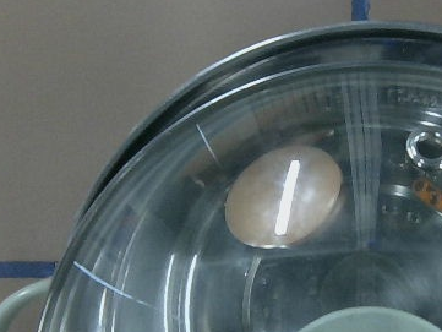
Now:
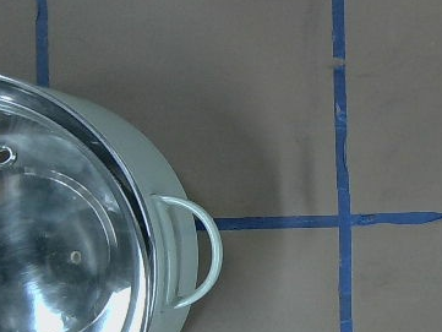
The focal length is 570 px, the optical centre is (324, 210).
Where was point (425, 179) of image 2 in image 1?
out of view
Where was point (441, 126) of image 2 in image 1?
out of view
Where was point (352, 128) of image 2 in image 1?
out of view
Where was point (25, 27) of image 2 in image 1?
out of view
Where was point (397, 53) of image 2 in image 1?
out of view
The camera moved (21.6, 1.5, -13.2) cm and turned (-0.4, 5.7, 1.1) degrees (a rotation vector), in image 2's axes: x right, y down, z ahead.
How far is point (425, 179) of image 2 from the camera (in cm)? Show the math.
Same point in image 1: out of view, so can't triangulate
Depth by eye ≈ 47.4 cm
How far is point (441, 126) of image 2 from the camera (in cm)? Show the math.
Same point in image 1: out of view, so can't triangulate
Depth by eye ≈ 47.4 cm
